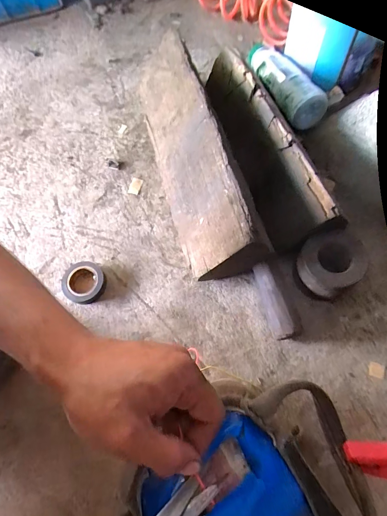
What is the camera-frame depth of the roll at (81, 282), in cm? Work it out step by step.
Edges: (61, 283), (106, 283)
True size parallel to the image plane ≈ 6.5 cm
Size in pixels = 106 - 61 = 45 px
Focal length ≈ 310 px
Depth = focal length × true size / size in pixels = 310 × 6.5 / 45 = 44.8 cm
